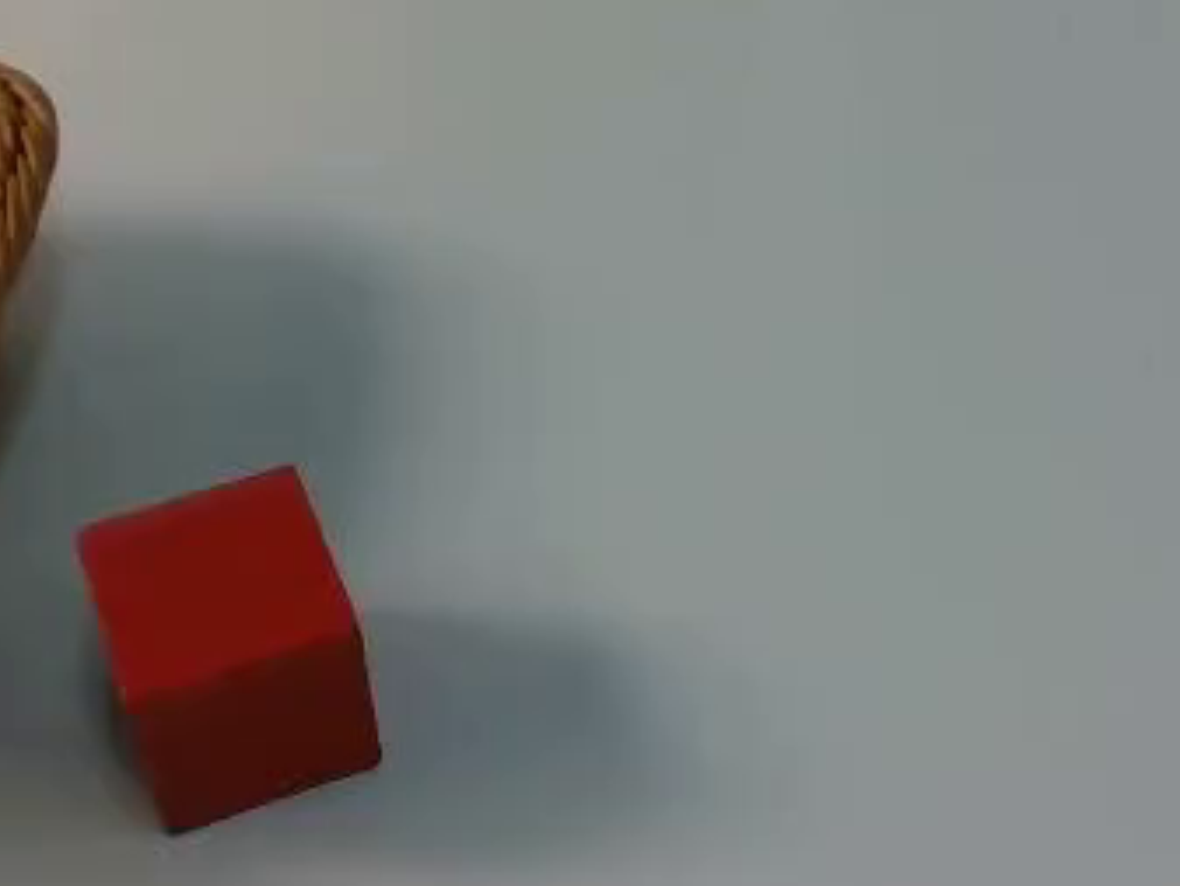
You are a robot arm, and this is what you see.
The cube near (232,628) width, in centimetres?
I'd estimate 5 cm.
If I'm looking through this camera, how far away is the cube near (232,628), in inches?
Maybe 17 in.
